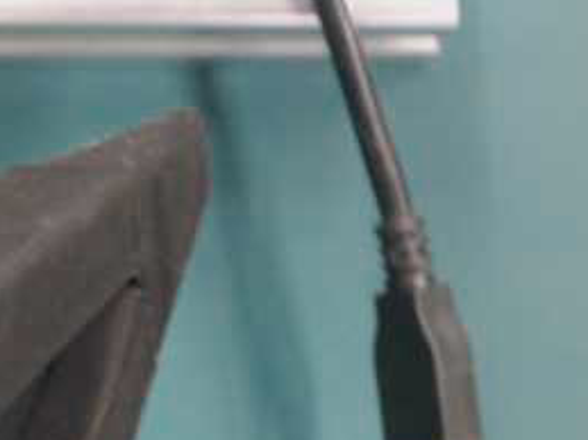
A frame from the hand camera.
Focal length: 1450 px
the spot at pixel column 132, row 368 distance from lens - 13.8 cm
measured distance the spot at pixel column 191, row 5 to the spot at pixel column 5, row 55 - 3.9 cm
the spot at pixel column 471, row 89 distance to camera - 27.3 cm
dist the spot at pixel column 471, row 89 to the spot at pixel column 500, row 284 - 3.7 cm
depth reading for the spot at pixel column 500, row 284 - 26.9 cm
